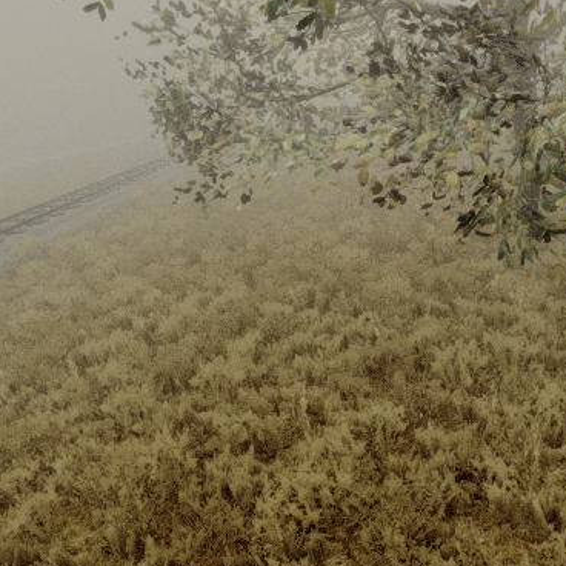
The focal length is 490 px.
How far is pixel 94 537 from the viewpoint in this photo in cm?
496

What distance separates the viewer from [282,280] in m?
9.25

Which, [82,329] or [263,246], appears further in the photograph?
[263,246]

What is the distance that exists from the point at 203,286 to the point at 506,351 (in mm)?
5800

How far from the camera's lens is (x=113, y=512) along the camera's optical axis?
456cm

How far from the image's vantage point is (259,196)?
1663 cm

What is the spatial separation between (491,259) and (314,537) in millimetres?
6456

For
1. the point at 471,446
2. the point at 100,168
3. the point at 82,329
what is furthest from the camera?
the point at 100,168

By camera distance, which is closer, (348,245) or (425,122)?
(425,122)

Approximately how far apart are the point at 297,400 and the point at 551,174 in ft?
12.3

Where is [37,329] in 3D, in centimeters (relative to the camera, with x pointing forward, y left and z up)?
(933, 440, -82)

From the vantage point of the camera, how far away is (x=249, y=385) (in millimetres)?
6539

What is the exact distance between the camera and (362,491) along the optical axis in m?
4.20

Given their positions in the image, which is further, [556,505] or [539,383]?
[539,383]

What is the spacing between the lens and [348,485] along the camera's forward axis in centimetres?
424

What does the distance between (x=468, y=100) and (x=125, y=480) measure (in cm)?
554

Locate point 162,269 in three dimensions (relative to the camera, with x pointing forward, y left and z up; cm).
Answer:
(1033, 244, 30)

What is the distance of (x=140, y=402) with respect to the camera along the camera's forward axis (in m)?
6.14

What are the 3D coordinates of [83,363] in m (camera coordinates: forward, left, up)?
(8.24, 3.16, -1.27)

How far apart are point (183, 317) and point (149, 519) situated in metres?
4.19

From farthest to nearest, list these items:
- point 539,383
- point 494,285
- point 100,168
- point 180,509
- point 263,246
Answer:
point 100,168 > point 263,246 > point 494,285 > point 539,383 > point 180,509

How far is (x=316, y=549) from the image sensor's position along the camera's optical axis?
4212 millimetres
